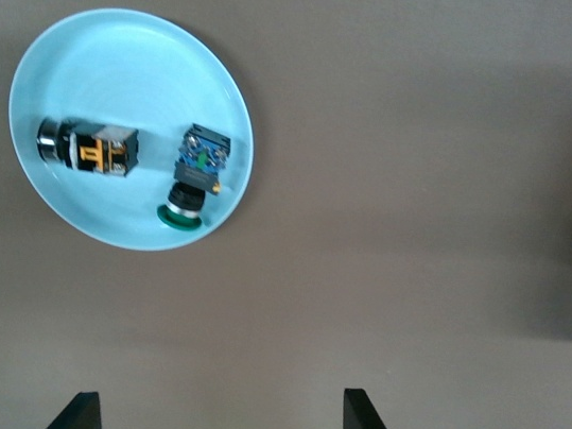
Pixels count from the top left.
Question: Would the orange switch sit on the right once the photo is rotated through 180 degrees?
A) yes B) no
Answer: A

Question: Where would you grab the orange switch, its right or left side, to pull it out toward the nearest side edge of the image?
A) left B) right
Answer: A

